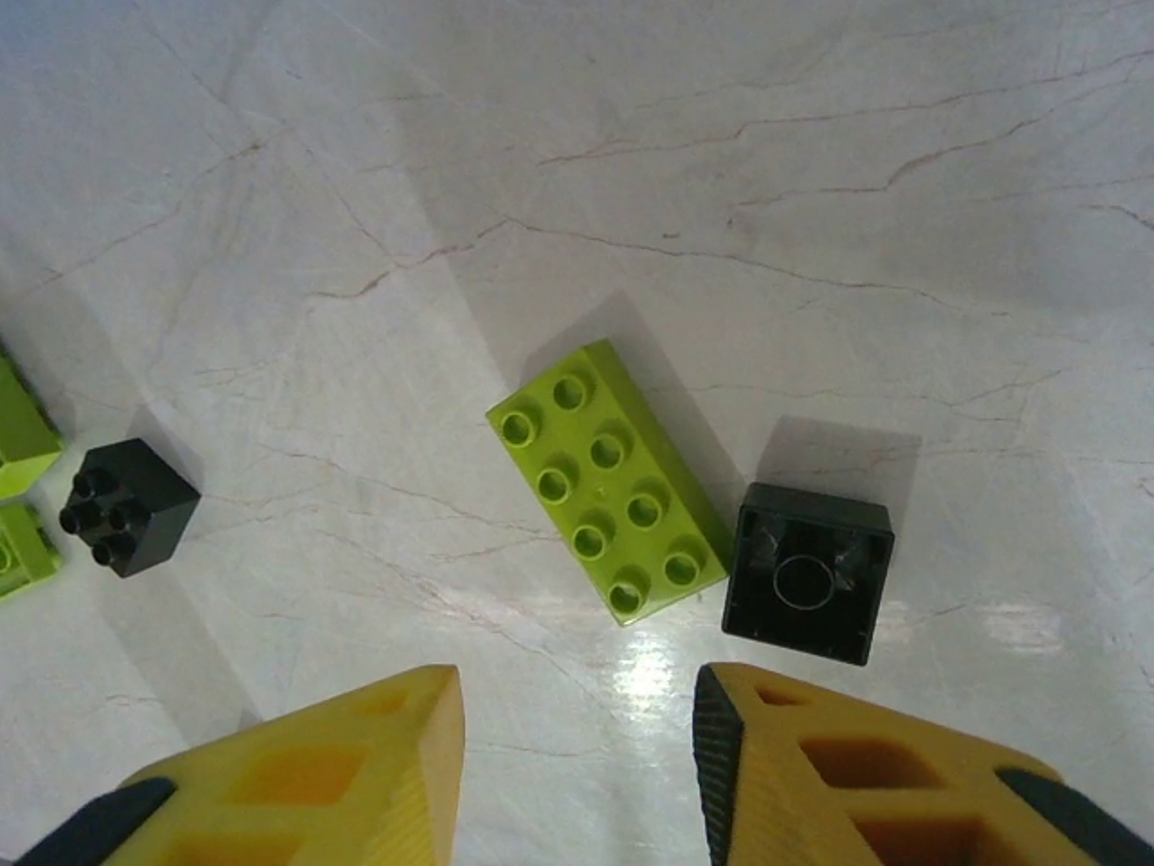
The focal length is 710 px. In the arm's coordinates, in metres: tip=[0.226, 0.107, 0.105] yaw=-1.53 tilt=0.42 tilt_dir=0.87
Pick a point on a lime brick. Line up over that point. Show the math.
Lime brick: at (610, 479)
Where the gripper would land: (683, 529)
Error right in the image ~ -0.018 m
Error up in the image ~ 0.011 m
Image right, in the arm's axes = (cos(yaw), sin(yaw)) = (cos(-1.53), sin(-1.53)) = (0.041, -0.999)
Image up, in the arm's axes = (-sin(yaw), cos(yaw)) = (0.999, 0.041)
Move = error right * image right + error up * image up = -0.018 * (0.041, -0.999) + 0.011 * (0.999, 0.041) = (0.010, 0.018) m
Target = tip + move = (0.226, 0.107) + (0.010, 0.018) = (0.236, 0.125) m
Distance to move = sqrt(0.010**2 + 0.018**2) = 0.021 m
Lined up before the move (within 0.02 m)? 0.021 >= 0.02, so no
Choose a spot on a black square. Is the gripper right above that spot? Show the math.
Black square: at (810, 571)
Where the gripper would land: (683, 529)
Error right in the image ~ 0.029 m
Error up in the image ~ -0.006 m
Image right, in the arm's axes = (cos(yaw), sin(yaw)) = (cos(-1.53), sin(-1.53)) = (0.041, -0.999)
Image up, in the arm's axes = (-sin(yaw), cos(yaw)) = (0.999, 0.041)
Move = error right * image right + error up * image up = 0.029 * (0.041, -0.999) + (-0.006) * (0.999, 0.041) = (-0.005, -0.029) m
Target = tip + move = (0.226, 0.107) + (-0.005, -0.029) = (0.221, 0.078) m
Distance to move = sqrt((-0.005)**2 + (-0.029)**2) = 0.029 m
Lined up (within 0.02 m)? 0.029 >= 0.02, so no
